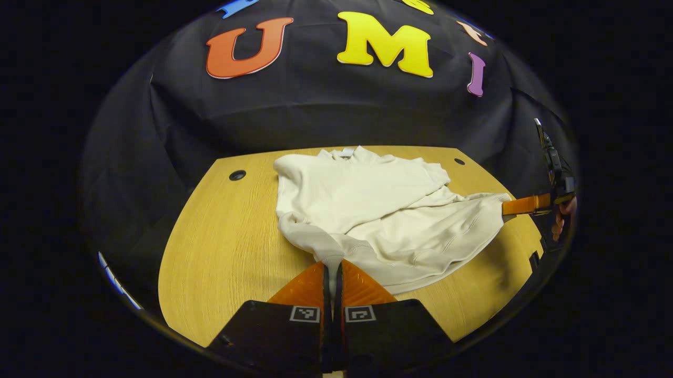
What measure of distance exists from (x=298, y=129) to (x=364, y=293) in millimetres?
521

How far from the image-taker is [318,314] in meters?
0.06

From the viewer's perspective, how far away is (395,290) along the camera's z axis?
17.9cm

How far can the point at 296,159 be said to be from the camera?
343 mm

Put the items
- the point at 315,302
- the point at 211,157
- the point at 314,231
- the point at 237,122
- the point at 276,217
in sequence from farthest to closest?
the point at 211,157, the point at 237,122, the point at 276,217, the point at 314,231, the point at 315,302

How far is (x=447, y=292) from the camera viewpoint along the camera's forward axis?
0.17 m

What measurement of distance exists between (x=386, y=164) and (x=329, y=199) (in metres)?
0.22

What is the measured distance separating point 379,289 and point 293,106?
1.709 feet

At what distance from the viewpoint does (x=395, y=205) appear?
31.9 centimetres

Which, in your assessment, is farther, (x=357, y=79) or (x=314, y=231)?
(x=357, y=79)

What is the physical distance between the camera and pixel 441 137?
568 mm

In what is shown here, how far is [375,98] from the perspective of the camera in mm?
436

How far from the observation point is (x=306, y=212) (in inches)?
11.65

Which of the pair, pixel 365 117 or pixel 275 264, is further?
pixel 365 117

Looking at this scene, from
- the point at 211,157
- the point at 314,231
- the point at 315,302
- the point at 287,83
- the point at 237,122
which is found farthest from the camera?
the point at 211,157

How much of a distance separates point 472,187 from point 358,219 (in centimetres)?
42.4

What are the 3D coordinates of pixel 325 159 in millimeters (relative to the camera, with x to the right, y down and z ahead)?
(-21, -86, 372)

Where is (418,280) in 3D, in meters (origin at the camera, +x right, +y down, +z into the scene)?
(0.121, 0.143, 0.190)

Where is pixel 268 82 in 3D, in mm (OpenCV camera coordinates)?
(-189, -361, 357)

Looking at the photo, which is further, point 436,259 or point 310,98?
point 310,98

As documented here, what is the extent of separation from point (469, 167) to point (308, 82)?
670 millimetres

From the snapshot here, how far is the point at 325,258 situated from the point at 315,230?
6.1 centimetres

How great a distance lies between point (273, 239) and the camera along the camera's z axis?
0.875 ft
